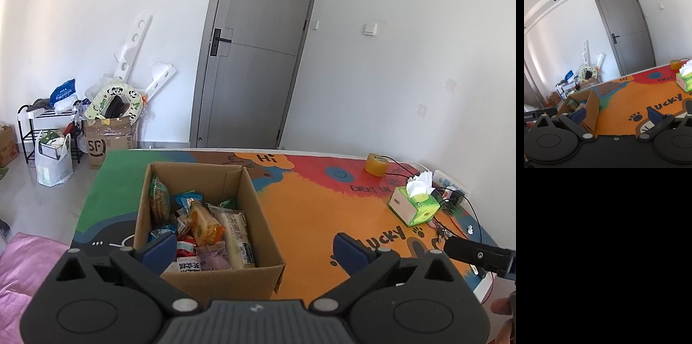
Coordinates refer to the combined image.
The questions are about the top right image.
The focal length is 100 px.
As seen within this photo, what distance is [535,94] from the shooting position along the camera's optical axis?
2.264 metres

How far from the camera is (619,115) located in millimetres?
377

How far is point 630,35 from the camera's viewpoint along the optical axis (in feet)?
5.773

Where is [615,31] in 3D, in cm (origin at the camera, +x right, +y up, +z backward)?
(13.1, 106.3, -174.3)

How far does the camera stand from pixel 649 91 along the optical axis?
1.450ft

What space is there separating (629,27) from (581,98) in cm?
180.0

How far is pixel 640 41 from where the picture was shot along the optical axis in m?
1.793

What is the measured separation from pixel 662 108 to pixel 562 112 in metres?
0.425

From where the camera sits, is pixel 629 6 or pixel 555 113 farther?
pixel 629 6

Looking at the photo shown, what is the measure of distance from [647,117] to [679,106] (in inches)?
5.31

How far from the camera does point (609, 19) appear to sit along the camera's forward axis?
164.0cm

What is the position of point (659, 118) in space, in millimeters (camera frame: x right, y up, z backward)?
(55, -37, -88)

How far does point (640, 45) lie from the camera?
183.4 cm

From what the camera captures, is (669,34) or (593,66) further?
(593,66)

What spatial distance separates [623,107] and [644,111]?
101 mm

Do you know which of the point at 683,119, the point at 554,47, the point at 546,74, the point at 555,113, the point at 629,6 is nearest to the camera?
the point at 683,119

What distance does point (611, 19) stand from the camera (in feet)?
5.372
